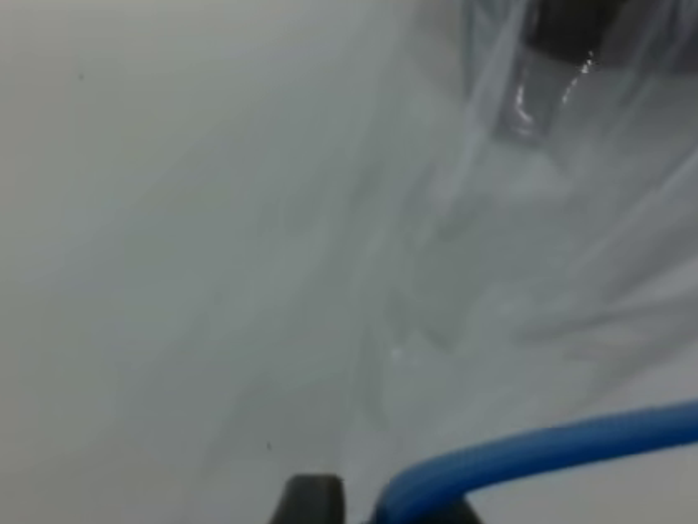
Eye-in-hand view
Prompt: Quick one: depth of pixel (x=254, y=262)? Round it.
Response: About 0.26 m

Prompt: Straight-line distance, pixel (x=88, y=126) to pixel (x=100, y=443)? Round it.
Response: About 0.09 m

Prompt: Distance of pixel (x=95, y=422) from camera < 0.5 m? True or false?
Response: True

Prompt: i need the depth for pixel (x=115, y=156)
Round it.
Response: About 0.27 m

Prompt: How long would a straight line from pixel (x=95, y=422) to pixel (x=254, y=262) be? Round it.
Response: About 0.06 m

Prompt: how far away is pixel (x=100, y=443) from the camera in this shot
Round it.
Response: About 0.25 m

